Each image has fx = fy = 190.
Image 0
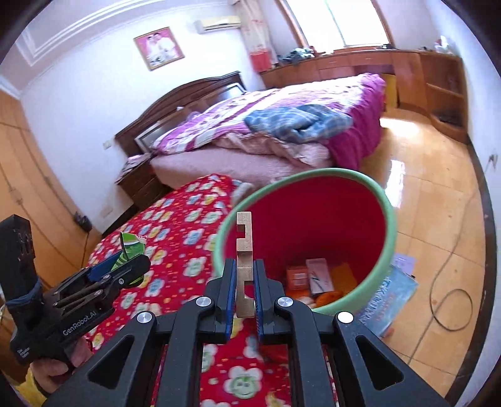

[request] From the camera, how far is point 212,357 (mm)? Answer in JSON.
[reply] {"estimate_mm": 170}
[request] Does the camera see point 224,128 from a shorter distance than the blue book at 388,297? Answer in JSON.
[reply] {"estimate": false}
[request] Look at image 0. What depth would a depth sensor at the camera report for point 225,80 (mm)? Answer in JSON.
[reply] {"estimate_mm": 2445}
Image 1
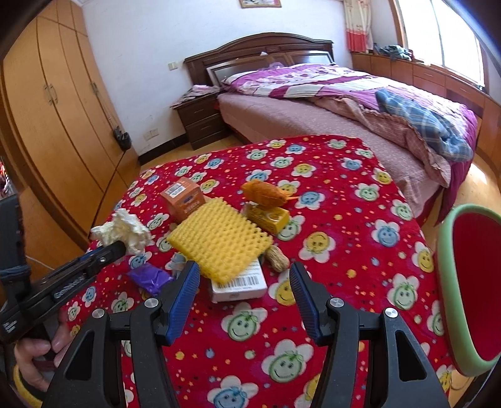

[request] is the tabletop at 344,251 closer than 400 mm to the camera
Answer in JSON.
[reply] {"estimate": true}
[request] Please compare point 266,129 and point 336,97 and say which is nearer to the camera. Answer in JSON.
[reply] {"estimate": "point 336,97"}
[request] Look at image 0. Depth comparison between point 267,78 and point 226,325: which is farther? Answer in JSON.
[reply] {"estimate": "point 267,78"}
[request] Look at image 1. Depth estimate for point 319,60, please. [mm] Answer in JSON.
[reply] {"estimate_mm": 1878}
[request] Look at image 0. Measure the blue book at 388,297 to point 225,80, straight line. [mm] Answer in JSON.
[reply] {"estimate_mm": 3161}
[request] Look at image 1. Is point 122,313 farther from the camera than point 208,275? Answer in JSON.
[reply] {"estimate": false}
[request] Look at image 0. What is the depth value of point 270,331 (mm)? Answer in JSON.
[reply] {"estimate_mm": 67}
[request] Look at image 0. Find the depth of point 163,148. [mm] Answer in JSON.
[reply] {"estimate_mm": 1762}
